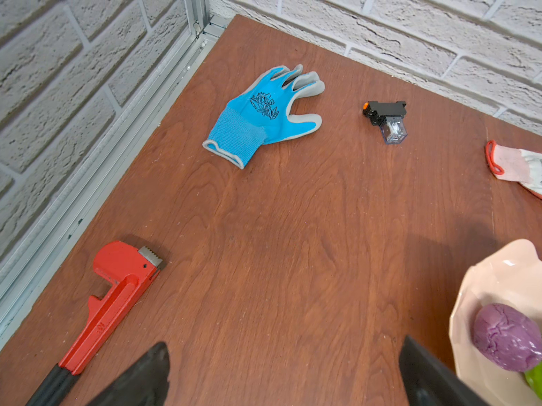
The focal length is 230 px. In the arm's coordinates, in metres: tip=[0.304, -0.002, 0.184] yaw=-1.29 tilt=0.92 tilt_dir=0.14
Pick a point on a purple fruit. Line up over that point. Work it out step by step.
Purple fruit: pixel (505, 336)
Where the gripper would land: (258, 337)
Gap right in the picture ≈ 0.251 m
Gap up in the picture ≈ -0.002 m
Picture right, in the arm's axes = (cos(yaw), sin(yaw)) = (cos(-1.29), sin(-1.29)) = (0.277, -0.961)
Picture up, in the arm's axes = (-sin(yaw), cos(yaw)) = (0.961, 0.277)
Move = gap right × picture right + gap up × picture up = 0.251 × (0.277, -0.961) + (-0.002) × (0.961, 0.277) = (0.068, -0.242) m
New position = tip + move = (0.304, -0.002) + (0.068, -0.242) = (0.372, -0.244) m
Distance to move = √(0.068² + (-0.242)²) = 0.251 m
Lined up before moving (within 0.02 m)? 0.251 ≥ 0.02, so no
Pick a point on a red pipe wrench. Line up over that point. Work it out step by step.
Red pipe wrench: pixel (116, 289)
Where the gripper would land: (258, 337)
Gap right in the picture ≈ -0.143 m
Gap up in the picture ≈ 0.041 m
Picture right, in the arm's axes = (cos(yaw), sin(yaw)) = (cos(-1.29), sin(-1.29)) = (0.277, -0.961)
Picture up, in the arm's axes = (-sin(yaw), cos(yaw)) = (0.961, 0.277)
Move = gap right × picture right + gap up × picture up = -0.143 × (0.277, -0.961) + 0.041 × (0.961, 0.277) = (0.000, 0.149) m
New position = tip + move = (0.304, -0.002) + (0.000, 0.149) = (0.304, 0.147) m
Distance to move = √(0.000² + 0.149²) = 0.149 m
Lined up before moving (within 0.02 m)? 0.149 ≥ 0.02, so no
